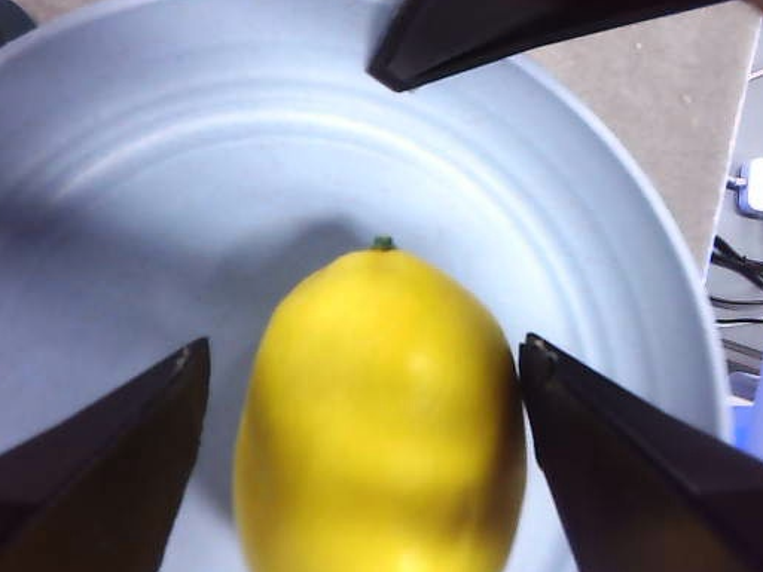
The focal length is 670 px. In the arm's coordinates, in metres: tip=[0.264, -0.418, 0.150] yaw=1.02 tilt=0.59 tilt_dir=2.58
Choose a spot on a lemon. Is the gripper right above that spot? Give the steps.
Lemon: at (380, 462)
Where the gripper would land: (366, 358)
Error right in the picture ≈ 0.002 m
Error up in the picture ≈ -0.017 m
Picture right, in the arm's axes = (cos(yaw), sin(yaw)) = (cos(1.02), sin(1.02)) = (0.523, 0.852)
Picture up, in the arm's axes = (-sin(yaw), cos(yaw)) = (-0.852, 0.523)
Move = error right * picture right + error up * picture up = 0.002 * (0.523, 0.852) + (-0.017) * (-0.852, 0.523) = (0.016, -0.007) m
Goal = tip + move = (0.264, -0.418) + (0.016, -0.007) = (0.280, -0.425) m
Distance to move = sqrt(0.016^2 + (-0.007)^2) = 0.017 m
Lined up (within 0.02 m)? 0.017 < 0.02, so yes
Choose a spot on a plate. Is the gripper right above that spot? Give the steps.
Plate: at (112, 195)
Where the gripper would land: (366, 358)
Error right in the picture ≈ -0.068 m
Error up in the picture ≈ 0.045 m
Picture right, in the arm's axes = (cos(yaw), sin(yaw)) = (cos(1.02), sin(1.02)) = (0.523, 0.852)
Picture up, in the arm's axes = (-sin(yaw), cos(yaw)) = (-0.852, 0.523)
Move = error right * picture right + error up * picture up = -0.068 * (0.523, 0.852) + 0.045 * (-0.852, 0.523) = (-0.074, -0.034) m
Goal = tip + move = (0.264, -0.418) + (-0.074, -0.034) = (0.190, -0.452) m
Distance to move = sqrt((-0.074)^2 + (-0.034)^2) = 0.081 m
Lined up (within 0.02 m)? 0.081 >= 0.02, so no
